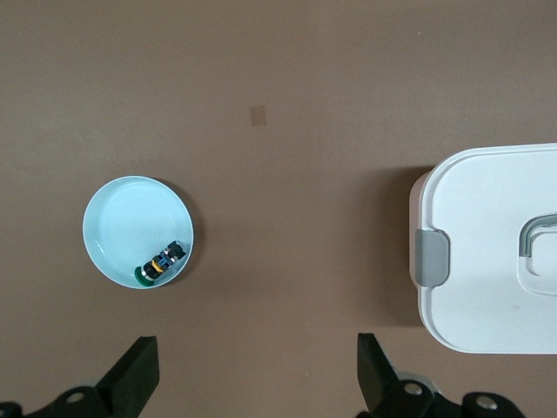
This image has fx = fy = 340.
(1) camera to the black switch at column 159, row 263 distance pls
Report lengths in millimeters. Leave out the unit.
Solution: 522
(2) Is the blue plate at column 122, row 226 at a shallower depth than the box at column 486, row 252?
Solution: No
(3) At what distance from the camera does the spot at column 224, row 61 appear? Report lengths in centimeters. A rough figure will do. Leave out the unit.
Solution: 51
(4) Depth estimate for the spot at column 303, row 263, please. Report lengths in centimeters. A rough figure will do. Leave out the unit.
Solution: 54
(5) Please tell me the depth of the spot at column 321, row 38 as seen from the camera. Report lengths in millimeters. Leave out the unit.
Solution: 497
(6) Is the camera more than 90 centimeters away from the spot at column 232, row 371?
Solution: No
